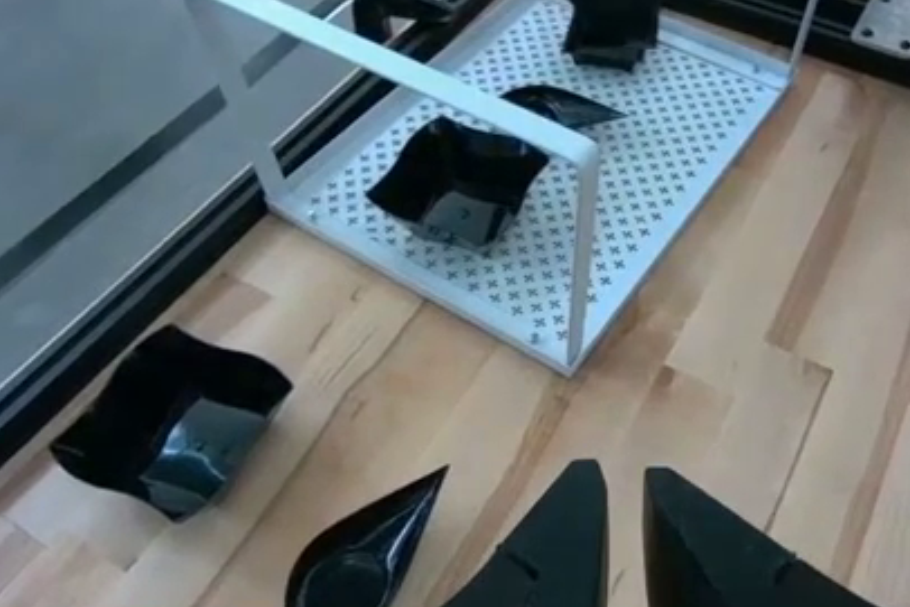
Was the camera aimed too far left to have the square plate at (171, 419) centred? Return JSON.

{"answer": "no"}

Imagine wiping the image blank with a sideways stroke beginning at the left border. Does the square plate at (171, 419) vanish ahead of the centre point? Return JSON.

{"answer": "yes"}

